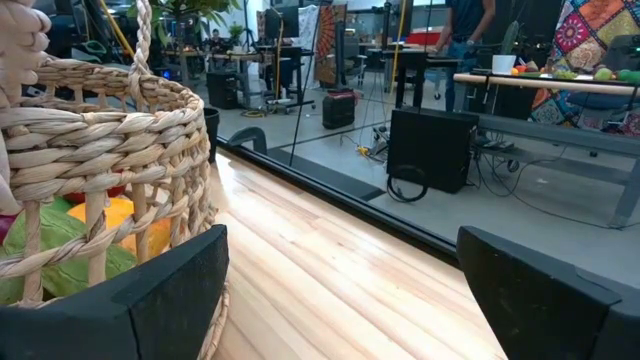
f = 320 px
Is the separation between the basket at pixel x=100, y=159 and the tool tip below 30 centimeters? Yes or no?
yes
